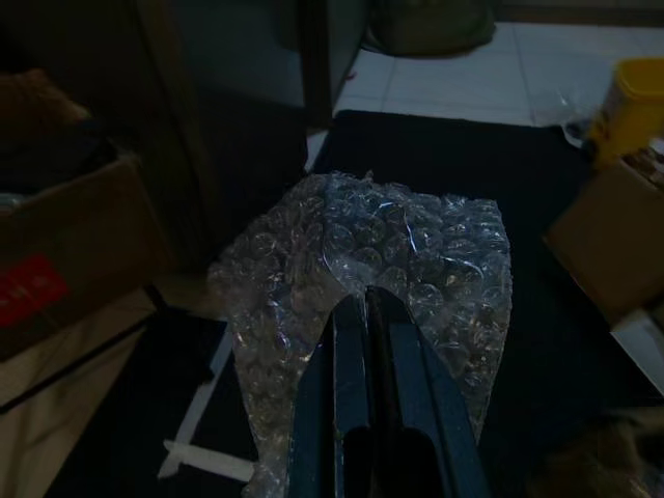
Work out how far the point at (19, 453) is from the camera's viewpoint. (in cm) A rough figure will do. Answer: approximately 81 cm
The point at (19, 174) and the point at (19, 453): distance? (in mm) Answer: approximately 622 mm
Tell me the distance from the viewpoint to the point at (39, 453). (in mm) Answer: approximately 813 mm
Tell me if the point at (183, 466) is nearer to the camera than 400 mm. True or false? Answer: false
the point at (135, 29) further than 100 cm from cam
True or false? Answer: false
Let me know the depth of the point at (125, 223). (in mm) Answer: approximately 497 mm
